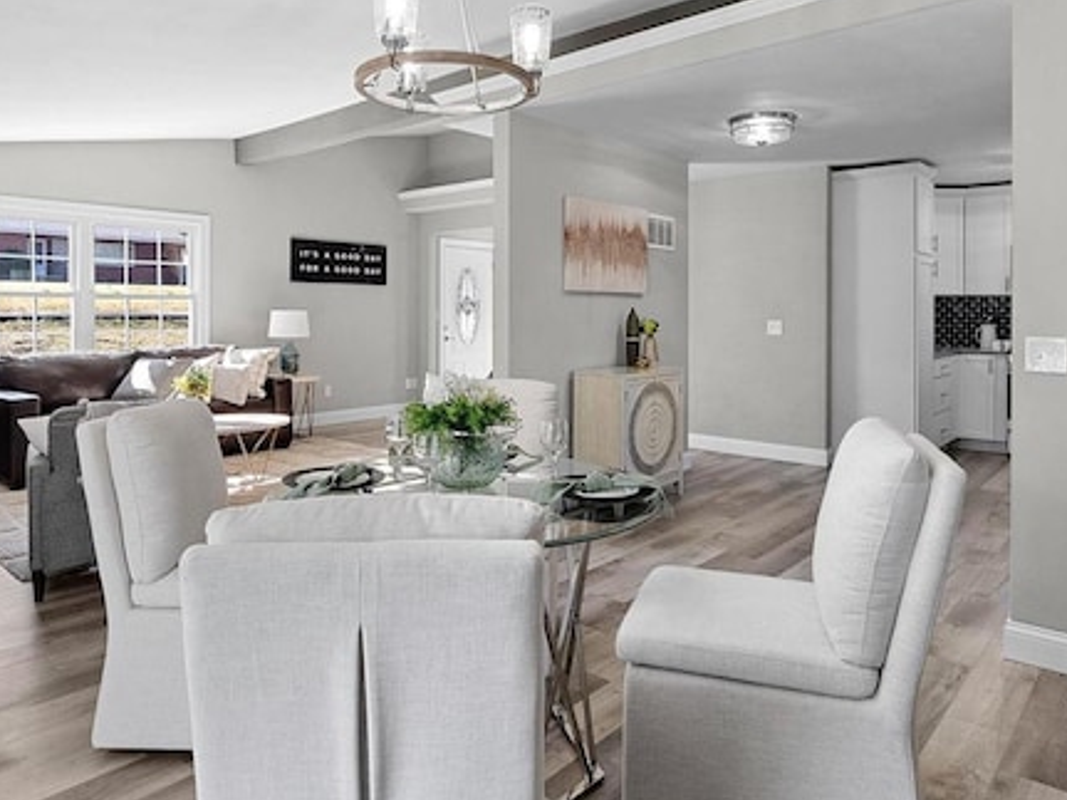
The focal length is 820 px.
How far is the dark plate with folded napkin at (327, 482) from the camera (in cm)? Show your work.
Edge pixels: (281, 482), (384, 475)
Physical span ≈ 29.5 cm
Span in pixels = √((384 - 281)² + (482 - 475)²) = 103 px
Depth = focal length × physical span / span in pixels = 820 × 29.5 / 103 = 234.9 cm
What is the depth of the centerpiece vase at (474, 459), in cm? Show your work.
Edge pixels: (427, 456), (510, 456)
Physical span ≈ 23.0 cm
Span in pixels = 510 - 427 = 83 px
Depth = focal length × physical span / span in pixels = 820 × 23.0 / 83 = 227.2 cm
